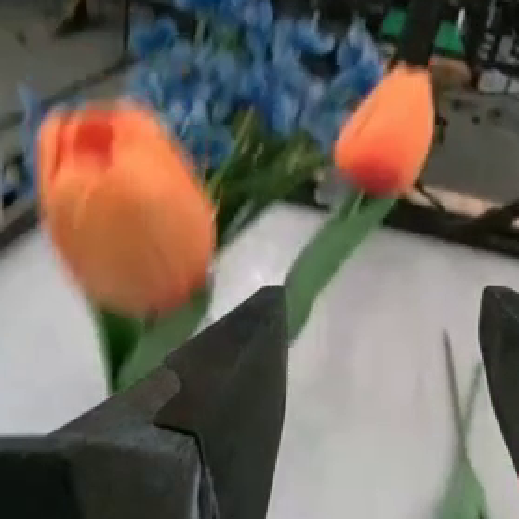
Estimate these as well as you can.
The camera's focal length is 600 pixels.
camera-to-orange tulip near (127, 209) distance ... 108 mm
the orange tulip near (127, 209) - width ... 29 mm
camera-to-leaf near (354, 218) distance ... 228 mm
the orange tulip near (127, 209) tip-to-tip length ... 44 mm
